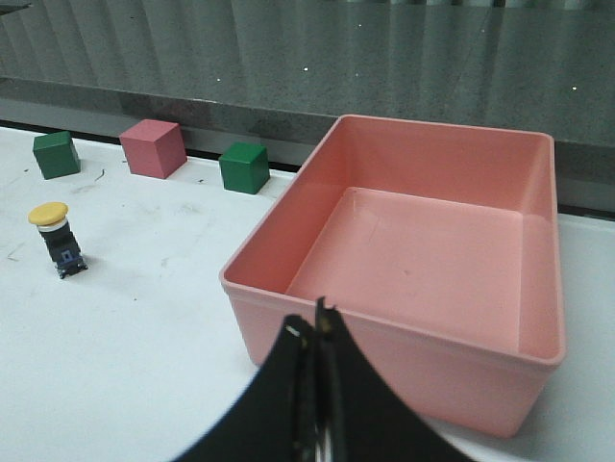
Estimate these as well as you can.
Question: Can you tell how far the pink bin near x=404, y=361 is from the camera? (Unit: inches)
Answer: 13.1

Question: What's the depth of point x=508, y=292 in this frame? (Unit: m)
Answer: 0.467

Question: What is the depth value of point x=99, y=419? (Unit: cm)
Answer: 38.6

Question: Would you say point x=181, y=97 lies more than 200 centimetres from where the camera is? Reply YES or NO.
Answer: NO

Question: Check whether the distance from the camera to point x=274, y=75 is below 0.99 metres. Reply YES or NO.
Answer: YES

